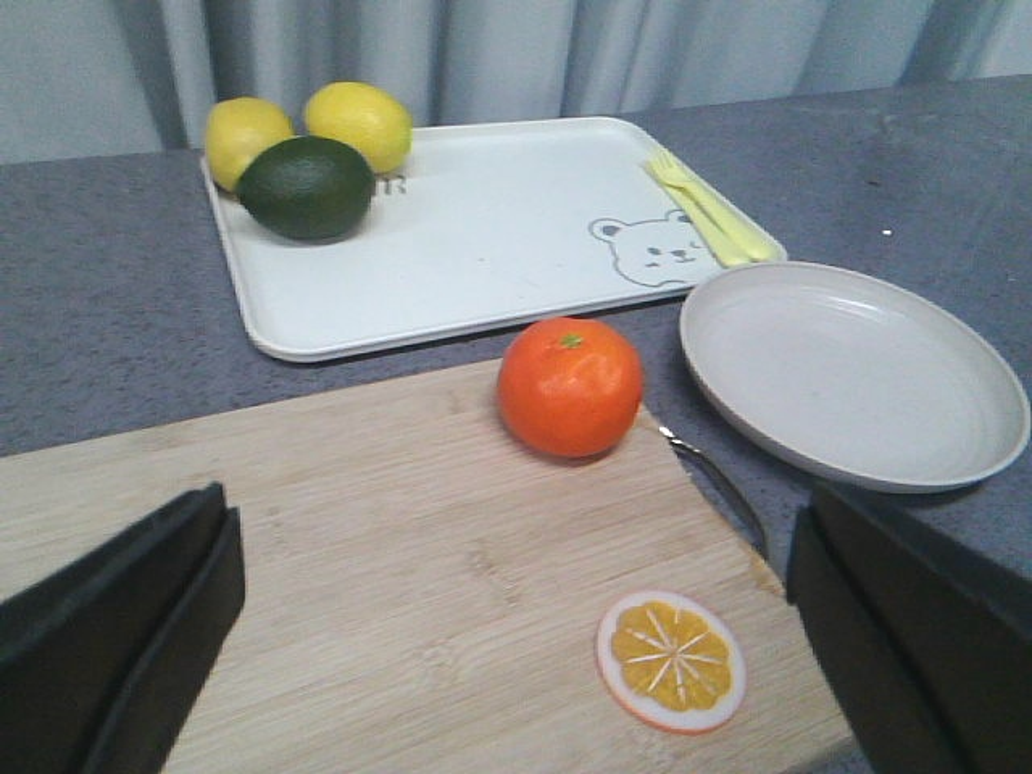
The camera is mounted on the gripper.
Width of the orange seen at (571, 382) please. (Unit: cm) Answer: 7.0
Figure out whether the tray seen at (507, 224) or the plate seen at (844, 371) is nearer the camera. Answer: plate
how far away is the wooden cutting board from the camera in this shot
(Unit: cm) Answer: 33.2
Give the depth of the orange seen at (571, 382) relative to the camera. (Unit: cm) Answer: 36.2
